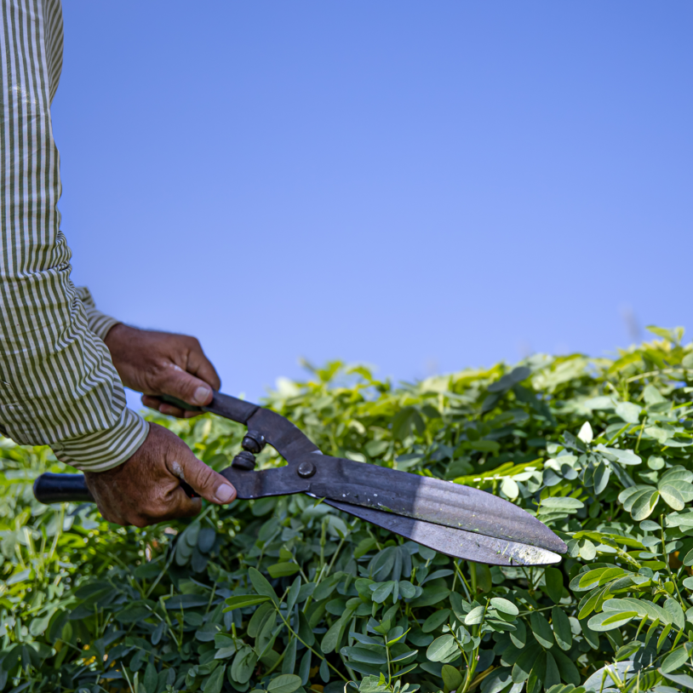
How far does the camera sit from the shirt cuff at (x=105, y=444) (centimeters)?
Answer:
80.4 cm
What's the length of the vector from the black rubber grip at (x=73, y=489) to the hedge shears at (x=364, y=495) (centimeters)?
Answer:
31.1 cm
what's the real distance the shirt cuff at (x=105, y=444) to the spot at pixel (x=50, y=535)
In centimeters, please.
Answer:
21.0 cm
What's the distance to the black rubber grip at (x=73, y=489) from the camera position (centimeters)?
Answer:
87.4 cm
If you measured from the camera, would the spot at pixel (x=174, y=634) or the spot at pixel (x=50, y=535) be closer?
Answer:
the spot at pixel (x=174, y=634)
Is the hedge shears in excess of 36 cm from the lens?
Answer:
yep
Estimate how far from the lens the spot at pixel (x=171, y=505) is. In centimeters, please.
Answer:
82.3 cm
